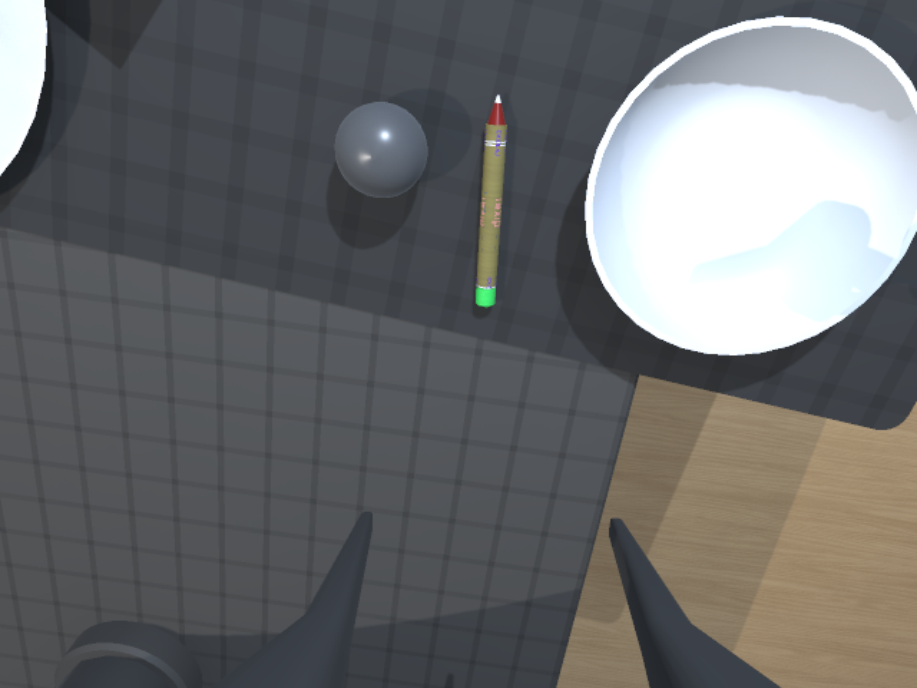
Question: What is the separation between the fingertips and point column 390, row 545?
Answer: I estimate 23.0 cm.

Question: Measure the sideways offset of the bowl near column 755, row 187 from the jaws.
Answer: That's 12.4 cm to the right.

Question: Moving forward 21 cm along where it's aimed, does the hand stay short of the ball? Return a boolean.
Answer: false

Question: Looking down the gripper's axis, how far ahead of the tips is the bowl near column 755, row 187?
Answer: The bowl near column 755, row 187: 15.7 cm.

